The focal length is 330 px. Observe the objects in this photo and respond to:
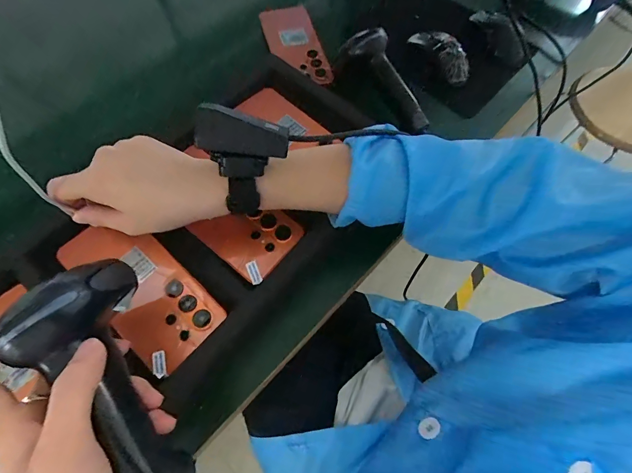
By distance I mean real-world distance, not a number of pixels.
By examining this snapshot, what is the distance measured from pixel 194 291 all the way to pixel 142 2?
1.362 metres

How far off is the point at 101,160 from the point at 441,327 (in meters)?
0.438

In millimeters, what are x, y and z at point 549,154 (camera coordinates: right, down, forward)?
(193, -68, 270)

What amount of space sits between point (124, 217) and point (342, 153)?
0.196 m

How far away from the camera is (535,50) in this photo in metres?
0.515

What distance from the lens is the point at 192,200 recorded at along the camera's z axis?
27.9 centimetres

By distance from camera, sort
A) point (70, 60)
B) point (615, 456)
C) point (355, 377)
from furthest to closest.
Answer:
point (70, 60)
point (355, 377)
point (615, 456)

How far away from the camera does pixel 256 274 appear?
318 millimetres

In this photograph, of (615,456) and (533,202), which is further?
(533,202)

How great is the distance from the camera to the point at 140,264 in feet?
1.051

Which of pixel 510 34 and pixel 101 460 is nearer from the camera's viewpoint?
pixel 101 460

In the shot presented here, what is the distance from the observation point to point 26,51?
4.086ft

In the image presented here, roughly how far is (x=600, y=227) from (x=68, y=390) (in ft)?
1.153

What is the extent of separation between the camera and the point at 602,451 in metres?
0.168

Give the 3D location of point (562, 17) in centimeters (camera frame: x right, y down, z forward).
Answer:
(40.1, -35.7, 53.1)

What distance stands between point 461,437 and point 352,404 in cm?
18.2

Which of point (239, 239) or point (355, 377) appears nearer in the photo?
point (239, 239)

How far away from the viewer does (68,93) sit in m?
1.427

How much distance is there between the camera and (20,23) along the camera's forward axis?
3.855 feet

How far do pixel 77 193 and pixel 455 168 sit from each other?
0.319m

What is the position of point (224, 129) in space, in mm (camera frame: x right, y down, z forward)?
(-68, -80, 243)

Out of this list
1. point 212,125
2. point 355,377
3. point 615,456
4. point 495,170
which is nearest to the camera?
point 615,456

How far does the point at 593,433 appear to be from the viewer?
180 millimetres
